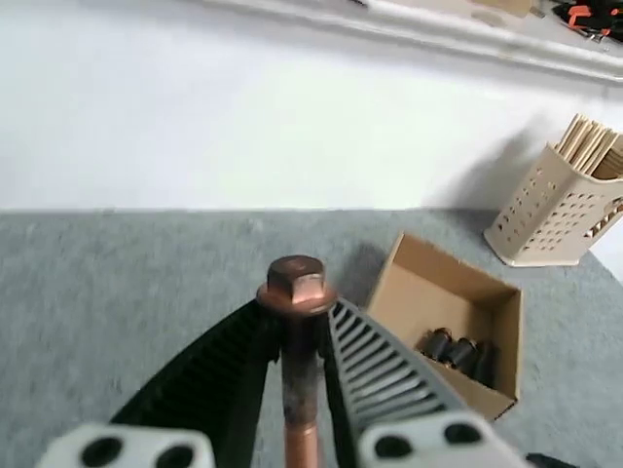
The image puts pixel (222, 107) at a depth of 439 millimetres.
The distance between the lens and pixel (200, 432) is 78 millimetres.
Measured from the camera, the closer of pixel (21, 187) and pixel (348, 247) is pixel (21, 187).
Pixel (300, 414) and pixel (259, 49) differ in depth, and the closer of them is pixel (300, 414).
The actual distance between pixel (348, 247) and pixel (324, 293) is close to 432 millimetres.
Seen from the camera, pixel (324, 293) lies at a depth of 115 millimetres.
